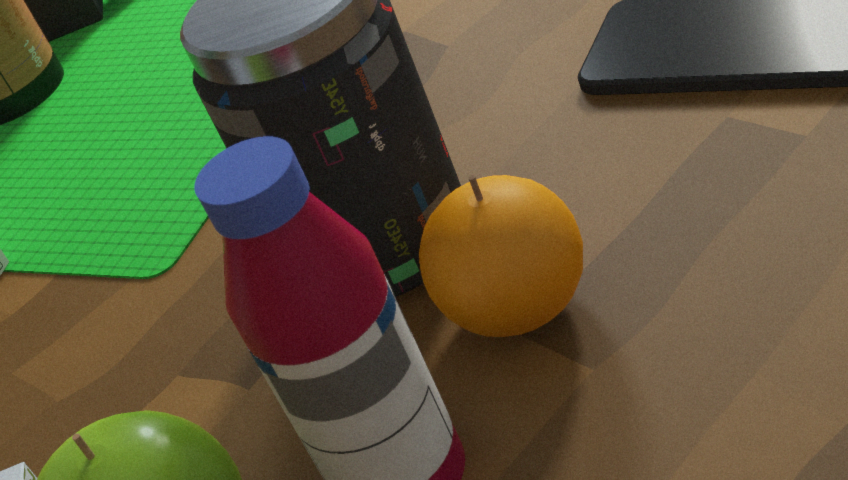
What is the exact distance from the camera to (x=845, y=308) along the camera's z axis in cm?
43.0

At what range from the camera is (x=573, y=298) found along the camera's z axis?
1.562ft

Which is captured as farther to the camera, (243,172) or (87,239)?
(87,239)

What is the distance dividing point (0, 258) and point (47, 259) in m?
0.024

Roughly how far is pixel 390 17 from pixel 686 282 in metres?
0.147

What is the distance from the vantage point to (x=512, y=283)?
0.435 meters

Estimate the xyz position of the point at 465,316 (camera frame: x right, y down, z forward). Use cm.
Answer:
(1.5, 2.7, 44.8)

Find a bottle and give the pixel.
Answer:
(324,323)

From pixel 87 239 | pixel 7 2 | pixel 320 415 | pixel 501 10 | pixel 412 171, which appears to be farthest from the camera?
pixel 7 2

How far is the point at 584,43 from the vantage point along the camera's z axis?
608 millimetres

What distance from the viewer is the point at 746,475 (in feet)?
1.284

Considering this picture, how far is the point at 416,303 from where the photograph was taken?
1.649 feet

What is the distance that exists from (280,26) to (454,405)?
0.490 ft

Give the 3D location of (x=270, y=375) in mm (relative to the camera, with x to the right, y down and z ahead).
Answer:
(-47, 41, 381)

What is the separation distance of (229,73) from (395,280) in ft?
0.359

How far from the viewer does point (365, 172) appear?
0.466 meters

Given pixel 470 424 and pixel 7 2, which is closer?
pixel 470 424

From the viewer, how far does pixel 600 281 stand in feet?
1.569
